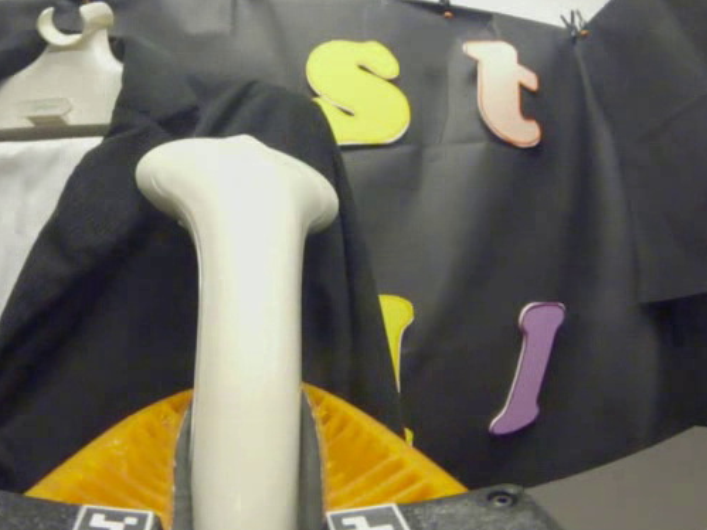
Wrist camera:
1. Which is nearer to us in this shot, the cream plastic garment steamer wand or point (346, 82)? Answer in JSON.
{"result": "cream plastic garment steamer wand"}
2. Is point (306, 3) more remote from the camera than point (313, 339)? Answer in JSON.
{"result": true}
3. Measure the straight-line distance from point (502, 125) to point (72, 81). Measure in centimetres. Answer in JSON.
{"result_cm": 79.3}
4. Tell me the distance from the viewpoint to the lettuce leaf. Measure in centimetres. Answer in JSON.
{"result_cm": null}
